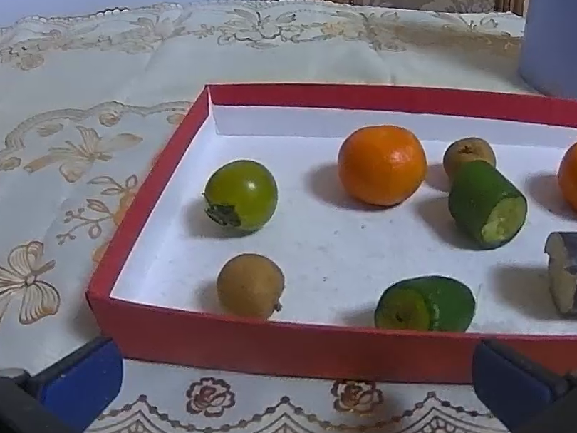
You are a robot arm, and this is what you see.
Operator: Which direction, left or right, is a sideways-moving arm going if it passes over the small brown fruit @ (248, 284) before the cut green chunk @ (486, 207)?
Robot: right
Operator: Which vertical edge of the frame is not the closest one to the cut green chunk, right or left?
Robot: left
